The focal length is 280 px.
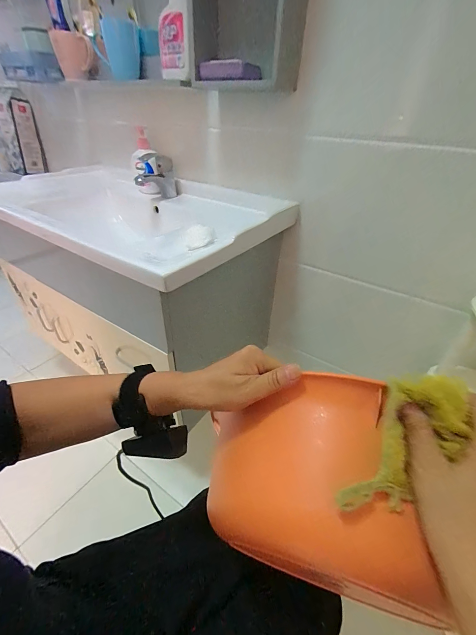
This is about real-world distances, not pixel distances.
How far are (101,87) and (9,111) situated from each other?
0.749m

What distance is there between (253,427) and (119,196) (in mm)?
940

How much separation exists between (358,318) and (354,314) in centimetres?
1.4

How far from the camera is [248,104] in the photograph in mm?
681

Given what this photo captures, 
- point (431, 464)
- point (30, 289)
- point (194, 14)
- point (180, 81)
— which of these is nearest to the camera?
point (431, 464)

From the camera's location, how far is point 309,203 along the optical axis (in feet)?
2.514

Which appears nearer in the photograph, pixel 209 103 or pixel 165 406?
pixel 165 406

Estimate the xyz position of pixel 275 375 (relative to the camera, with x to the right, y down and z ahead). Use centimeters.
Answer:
(3.4, 5.3, 25.2)

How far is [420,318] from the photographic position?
68.3 cm

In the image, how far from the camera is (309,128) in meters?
0.762

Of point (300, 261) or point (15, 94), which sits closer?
point (300, 261)

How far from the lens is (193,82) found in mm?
653

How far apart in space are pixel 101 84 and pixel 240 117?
1.420ft

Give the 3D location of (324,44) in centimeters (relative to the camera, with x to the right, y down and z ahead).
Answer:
(18.9, -59.6, 60.3)

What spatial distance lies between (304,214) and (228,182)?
398mm

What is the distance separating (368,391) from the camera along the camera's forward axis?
0.234 metres

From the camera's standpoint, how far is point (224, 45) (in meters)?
0.614

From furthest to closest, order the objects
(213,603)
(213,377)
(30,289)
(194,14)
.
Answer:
(30,289) → (194,14) → (213,603) → (213,377)

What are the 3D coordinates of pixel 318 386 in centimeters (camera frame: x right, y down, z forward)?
(7.3, 6.3, 25.0)

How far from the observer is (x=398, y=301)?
27.72 inches

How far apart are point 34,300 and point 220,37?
2.785 ft

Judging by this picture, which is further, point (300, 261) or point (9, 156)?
point (9, 156)

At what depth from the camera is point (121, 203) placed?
931 millimetres
